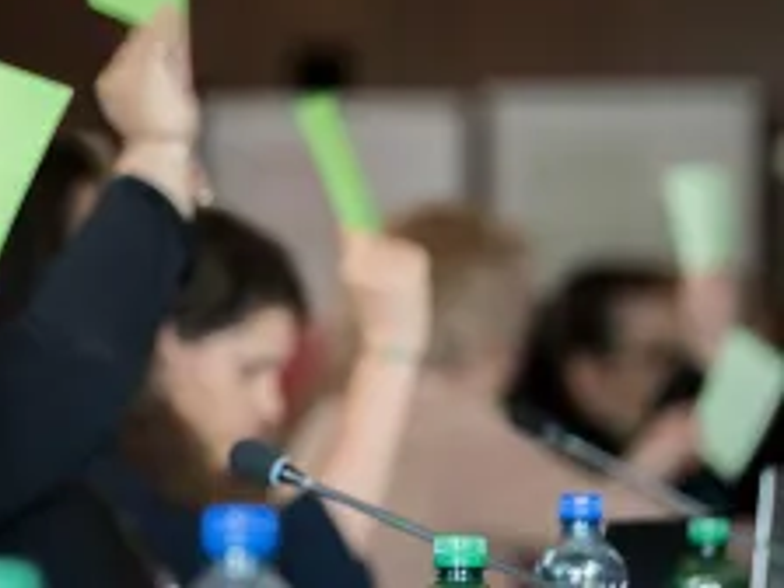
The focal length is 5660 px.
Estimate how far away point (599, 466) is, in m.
6.31
